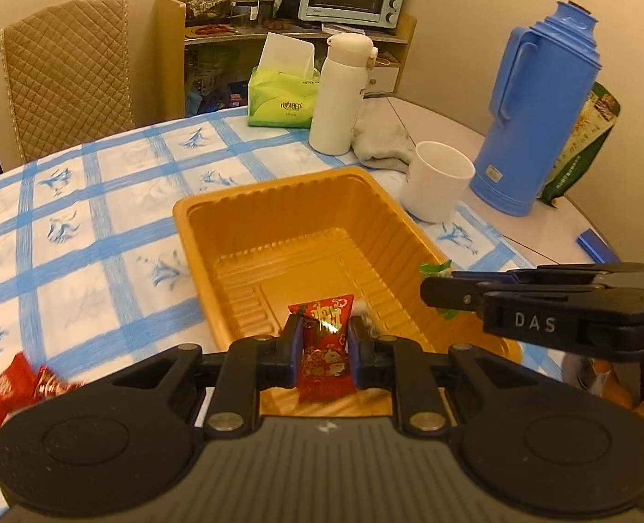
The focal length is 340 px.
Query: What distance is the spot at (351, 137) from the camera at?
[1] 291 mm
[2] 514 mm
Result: [2]
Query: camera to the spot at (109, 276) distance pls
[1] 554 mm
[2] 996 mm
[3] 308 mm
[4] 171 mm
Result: [3]
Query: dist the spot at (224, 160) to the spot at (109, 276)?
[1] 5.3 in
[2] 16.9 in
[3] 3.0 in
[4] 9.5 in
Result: [4]
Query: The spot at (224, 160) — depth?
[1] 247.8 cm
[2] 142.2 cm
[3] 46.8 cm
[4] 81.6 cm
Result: [3]
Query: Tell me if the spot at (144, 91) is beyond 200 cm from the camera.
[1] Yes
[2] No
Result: [2]
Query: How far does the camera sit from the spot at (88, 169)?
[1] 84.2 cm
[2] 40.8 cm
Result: [2]
